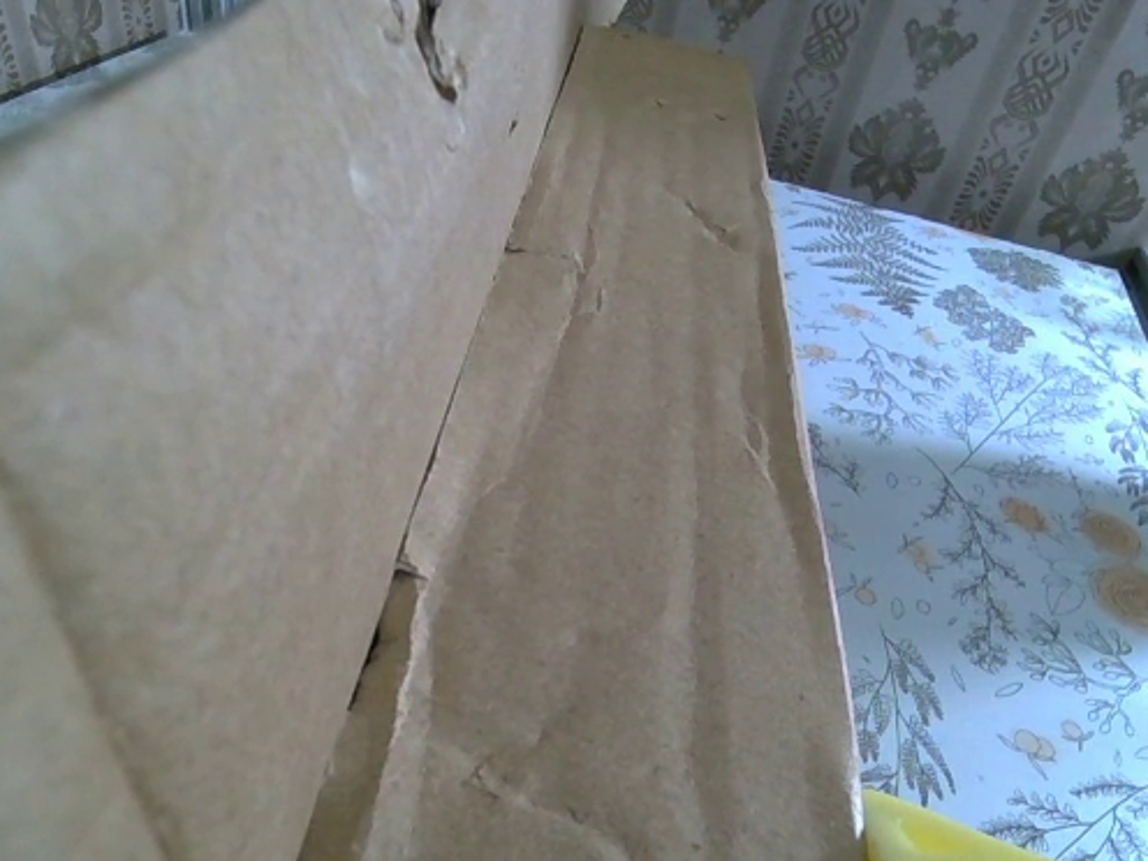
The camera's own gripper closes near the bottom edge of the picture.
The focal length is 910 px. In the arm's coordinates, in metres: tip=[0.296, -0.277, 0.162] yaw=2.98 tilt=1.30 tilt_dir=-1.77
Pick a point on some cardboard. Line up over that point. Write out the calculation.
Cardboard: pixel (570, 665)
Where the gripper would land: (571, 856)
Error right in the image: about -0.003 m
Error up in the image: about 0.006 m
Image right, in the arm's axes = (cos(yaw), sin(yaw)) = (cos(2.98), sin(2.98)) = (-0.987, 0.161)
Image up, in the arm's axes = (-sin(yaw), cos(yaw)) = (-0.161, -0.987)
Move = error right * image right + error up * image up = -0.003 * (-0.987, 0.161) + 0.006 * (-0.161, -0.987) = (0.002, -0.006) m
Target = tip + move = (0.296, -0.277) + (0.002, -0.006) = (0.298, -0.283) m
Length of the move = sqrt(0.002^2 + (-0.006)^2) = 0.006 m
Already lined up (within 0.02 m)? 0.006 < 0.02, so yes
